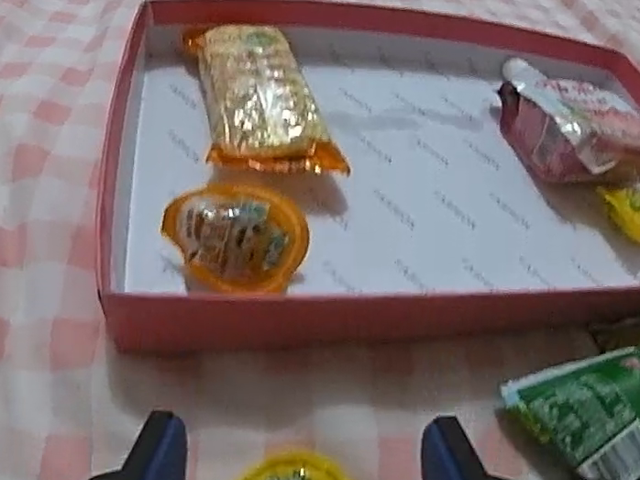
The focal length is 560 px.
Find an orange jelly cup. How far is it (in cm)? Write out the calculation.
Location: (236, 238)
Edges: (165, 235), (308, 242)
Span in pixels = √((308 - 165)² + (242 - 235)²) = 143 px
Physical span ≈ 4.7 cm
Depth = focal length × physical span / span in pixels = 560 × 4.7 / 143 = 18.4 cm
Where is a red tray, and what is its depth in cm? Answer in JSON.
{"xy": [414, 319], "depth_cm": 16.8}
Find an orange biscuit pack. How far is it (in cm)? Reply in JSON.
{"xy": [263, 95], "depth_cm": 21.6}
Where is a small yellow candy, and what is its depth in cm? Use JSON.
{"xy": [635, 210], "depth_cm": 21.8}
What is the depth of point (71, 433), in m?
0.154
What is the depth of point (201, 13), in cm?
24.8
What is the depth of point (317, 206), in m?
0.212
